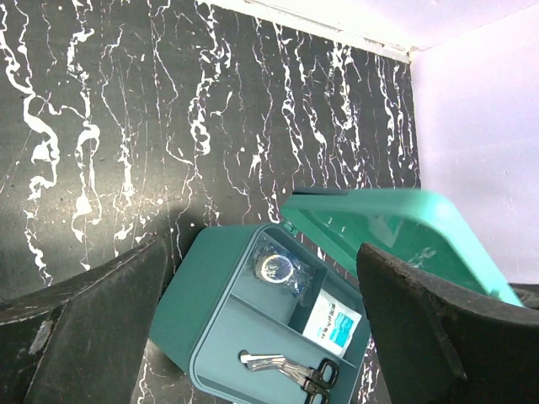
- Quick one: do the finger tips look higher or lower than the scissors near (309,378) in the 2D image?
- In the 2D image, the finger tips appear higher than the scissors near (309,378).
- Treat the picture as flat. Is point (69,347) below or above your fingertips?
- Point (69,347) appears below the fingertips in the picture.
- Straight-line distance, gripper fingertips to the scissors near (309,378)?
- 280 mm away.
